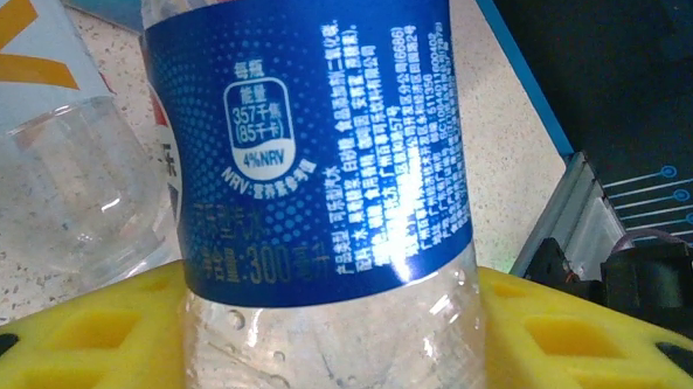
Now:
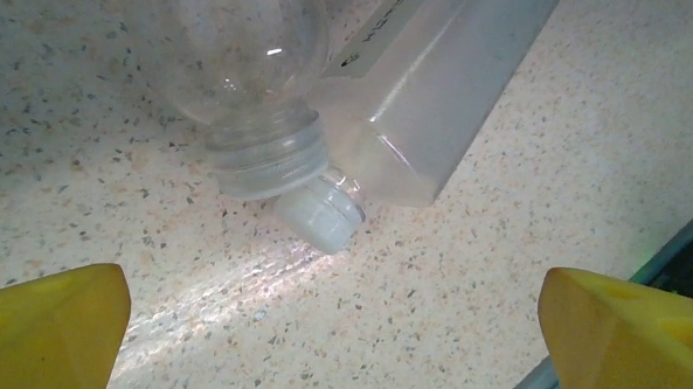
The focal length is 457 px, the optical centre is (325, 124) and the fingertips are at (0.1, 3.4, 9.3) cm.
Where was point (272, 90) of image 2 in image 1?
[120, 231]
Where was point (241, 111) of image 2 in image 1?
[100, 254]
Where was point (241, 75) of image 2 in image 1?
[93, 227]
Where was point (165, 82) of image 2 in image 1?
[36, 249]
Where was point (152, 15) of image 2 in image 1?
[14, 199]
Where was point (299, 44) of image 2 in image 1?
[132, 192]
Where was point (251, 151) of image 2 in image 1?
[117, 279]
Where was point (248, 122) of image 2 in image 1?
[108, 259]
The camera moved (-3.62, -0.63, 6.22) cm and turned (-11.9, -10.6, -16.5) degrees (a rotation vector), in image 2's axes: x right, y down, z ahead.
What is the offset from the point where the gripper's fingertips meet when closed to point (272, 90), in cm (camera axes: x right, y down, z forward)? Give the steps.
Match in image 1: (120, 231)
Lens distortion: small
Corrected for the turn = (120, 231) rotated by (11.9, 10.6, 16.5) degrees = (209, 86)
Shift in x = 209 - 272 = -63 px
Pixels from centre = 209 - 325 = -116 px
Depth = (focal length × move right - pixels from centre × move ahead) / shift = (457 × (-3.62) - (-116) × 6.22) / (-63) = (-1654.34 - (-721.52)) / (-63) = -932.82 / (-63) = 14.8 cm
Right of the camera = (x - centre x) × depth / focal length = (272 - 325) × 14.8 / 457 = -1.7 cm
Down from the camera = (y - centre y) × depth / focal length = (90 - 124) × 14.8 / 457 = -1.1 cm
From the fingertips = (right, down, depth) - fingertips = (-1.7, -1.1, 14.8) - (0.1, 3.4, 9.3) = (-1.8, -4.5, 5.5) cm
If I closed now, would that point be between the fingertips? no
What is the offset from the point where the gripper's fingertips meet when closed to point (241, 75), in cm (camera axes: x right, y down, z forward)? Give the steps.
Match in image 1: (93, 227)
Lens distortion: small
Corrected for the turn = (93, 227) rotated by (11.9, 10.6, 16.5) degrees = (188, 75)
Shift in x = 188 - 241 = -53 px
Pixels from centre = 188 - 325 = -137 px
Depth = (focal length × move right - pixels from centre × move ahead) / shift = (457 × (-3.62) - (-137) × 6.22) / (-53) = (-1654.34 - (-852.14)) / (-53) = -802.2 / (-53) = 15.1 cm
Right of the camera = (x - centre x) × depth / focal length = (241 - 325) × 15.1 / 457 = -2.8 cm
Down from the camera = (y - centre y) × depth / focal length = (75 - 124) × 15.1 / 457 = -1.6 cm
From the fingertips = (right, down, depth) - fingertips = (-2.8, -1.6, 15.1) - (0.1, 3.4, 9.3) = (-2.9, -5.0, 5.8) cm
If I closed now, would that point be between the fingertips? no
